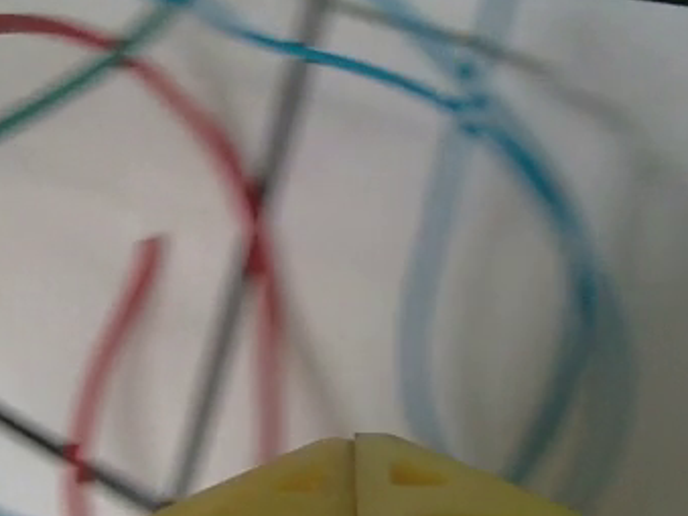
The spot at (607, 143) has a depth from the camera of 11.0 cm.
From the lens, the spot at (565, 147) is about 11.2 cm away.
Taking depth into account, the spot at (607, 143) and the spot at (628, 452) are 4.1 cm apart.
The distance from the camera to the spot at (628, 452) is 10.8 cm.
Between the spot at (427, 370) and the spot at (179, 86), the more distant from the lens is the spot at (179, 86).
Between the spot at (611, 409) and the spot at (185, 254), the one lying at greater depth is the spot at (185, 254).
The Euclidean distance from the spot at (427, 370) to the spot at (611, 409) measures 2.6 cm.
